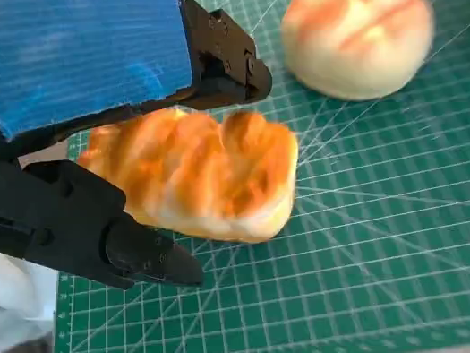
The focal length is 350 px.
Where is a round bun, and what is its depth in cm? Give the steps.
Position in the image: (358, 31)
Opposite edges: (281, 37), (432, 37)
Size in pixels = 432 - 281 = 151 px
Actual size ~ 7.4 cm
Depth = focal length * actual size / size in pixels = 350 * 7.4 / 151 = 17.2 cm
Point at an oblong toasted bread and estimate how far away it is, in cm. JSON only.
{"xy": [201, 175], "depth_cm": 13.7}
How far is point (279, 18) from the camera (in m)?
0.241
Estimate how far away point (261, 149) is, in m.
0.134
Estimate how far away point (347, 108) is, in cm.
19.8
